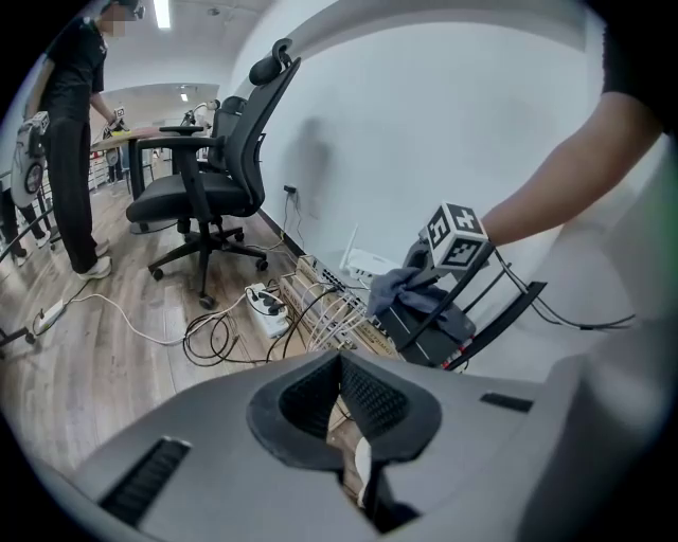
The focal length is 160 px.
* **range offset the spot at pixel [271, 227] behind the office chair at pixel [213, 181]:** 0.75m
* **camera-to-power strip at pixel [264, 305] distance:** 0.53m
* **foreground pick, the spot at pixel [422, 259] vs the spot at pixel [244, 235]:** the spot at pixel [422, 259]
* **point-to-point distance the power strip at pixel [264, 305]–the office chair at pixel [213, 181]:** 0.58m
